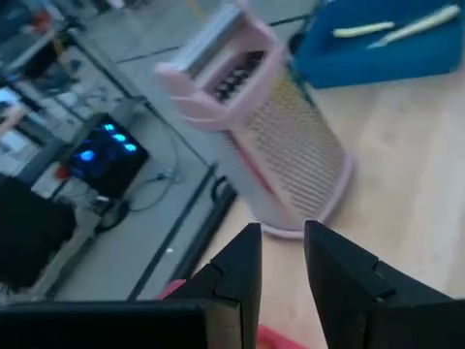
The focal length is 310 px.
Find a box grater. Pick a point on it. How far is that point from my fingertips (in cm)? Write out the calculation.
Where the fingertips would meet: pixel (279, 232), depth: about 11.0 cm
Box grater: pixel (240, 100), depth: about 27.5 cm
Forward = object depth - fingertip depth = 27.5 - 11.0 = 16.5 cm
Right of the fingertips: about -1.9 cm
Down from the fingertips: about -8.7 cm
Total distance = sqrt(forward^2 + right^2 + down^2) = sqrt(16.5^2 + (-1.9)^2 + (-8.7)^2) = 18.7 cm
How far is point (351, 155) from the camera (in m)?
0.422
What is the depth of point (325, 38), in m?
0.635
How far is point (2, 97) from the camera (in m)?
2.673
